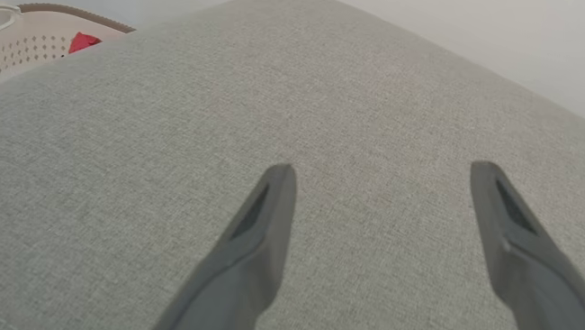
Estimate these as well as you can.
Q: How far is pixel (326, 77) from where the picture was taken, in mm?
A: 375 mm
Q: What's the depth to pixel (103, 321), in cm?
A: 22.8 cm
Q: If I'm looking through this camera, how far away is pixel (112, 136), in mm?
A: 304 mm
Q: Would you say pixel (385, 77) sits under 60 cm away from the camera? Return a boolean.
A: true
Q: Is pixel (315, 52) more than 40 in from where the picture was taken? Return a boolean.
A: false
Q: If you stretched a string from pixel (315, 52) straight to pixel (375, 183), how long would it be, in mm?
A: 165 mm
